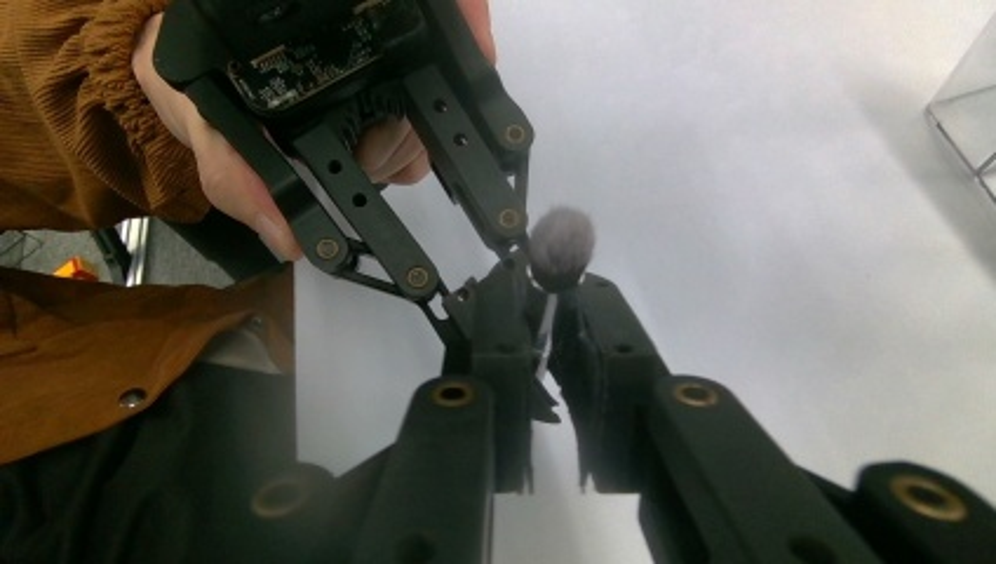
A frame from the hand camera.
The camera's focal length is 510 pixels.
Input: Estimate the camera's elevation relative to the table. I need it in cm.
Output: 23
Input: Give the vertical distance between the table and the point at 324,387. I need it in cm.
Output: 0
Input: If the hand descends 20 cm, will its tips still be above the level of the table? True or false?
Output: False.
